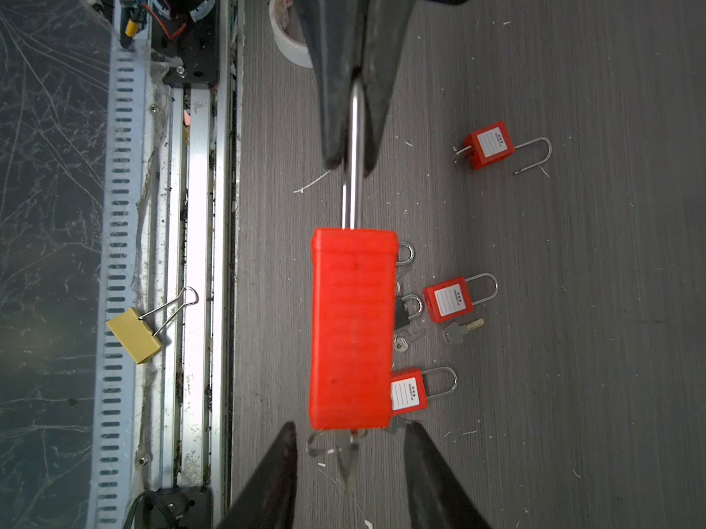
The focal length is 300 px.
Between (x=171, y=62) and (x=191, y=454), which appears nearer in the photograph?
(x=191, y=454)

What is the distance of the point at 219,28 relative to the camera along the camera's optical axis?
35.3 cm

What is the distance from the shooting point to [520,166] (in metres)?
0.374

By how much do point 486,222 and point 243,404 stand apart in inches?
13.53

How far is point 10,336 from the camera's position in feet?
1.008

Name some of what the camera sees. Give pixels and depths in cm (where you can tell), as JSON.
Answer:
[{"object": "yellow binder clip", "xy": [135, 336], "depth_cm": 30.2}, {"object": "rail", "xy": [197, 228], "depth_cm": 33.6}, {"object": "big red padlock", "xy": [352, 330], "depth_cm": 7.0}, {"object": "table", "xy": [591, 366], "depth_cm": 35.9}, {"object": "black padlock", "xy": [400, 314]}]

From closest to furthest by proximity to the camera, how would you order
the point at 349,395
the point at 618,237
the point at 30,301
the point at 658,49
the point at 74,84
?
the point at 349,395
the point at 30,301
the point at 74,84
the point at 618,237
the point at 658,49

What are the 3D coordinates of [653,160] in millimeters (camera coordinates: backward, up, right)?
(-390, 128, 396)

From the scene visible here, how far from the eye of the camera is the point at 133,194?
0.330 m

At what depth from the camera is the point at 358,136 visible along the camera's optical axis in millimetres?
75

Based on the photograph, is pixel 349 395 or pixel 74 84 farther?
pixel 74 84

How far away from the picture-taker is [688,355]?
0.371m

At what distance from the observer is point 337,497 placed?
324mm

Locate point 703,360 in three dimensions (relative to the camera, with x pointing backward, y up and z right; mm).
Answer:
(-372, -113, 443)

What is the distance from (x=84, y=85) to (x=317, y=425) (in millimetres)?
452

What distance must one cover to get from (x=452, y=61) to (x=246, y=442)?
490 millimetres

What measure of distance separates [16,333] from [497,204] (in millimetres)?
548

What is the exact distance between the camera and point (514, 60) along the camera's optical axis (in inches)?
15.17
